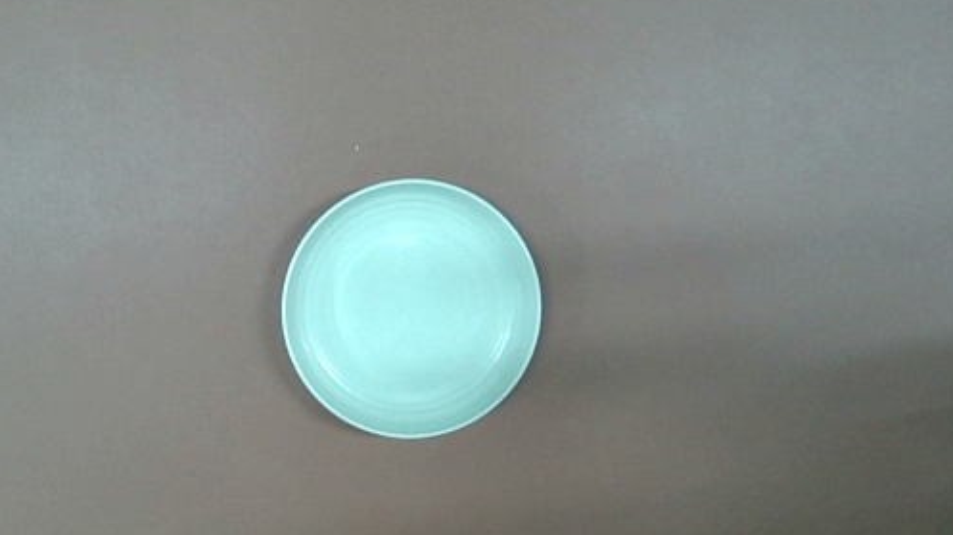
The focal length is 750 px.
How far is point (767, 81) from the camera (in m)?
0.510
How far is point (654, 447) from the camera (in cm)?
55.1
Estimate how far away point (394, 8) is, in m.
0.505
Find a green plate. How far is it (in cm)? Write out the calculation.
Pixel: (411, 296)
Endpoints: (411, 179), (411, 438)
Apparent size = 438 − 179 = 259 px
True size ≈ 18.3 cm
Depth = focal length × true size / apparent size = 750 × 18.3 / 259 = 53.0 cm
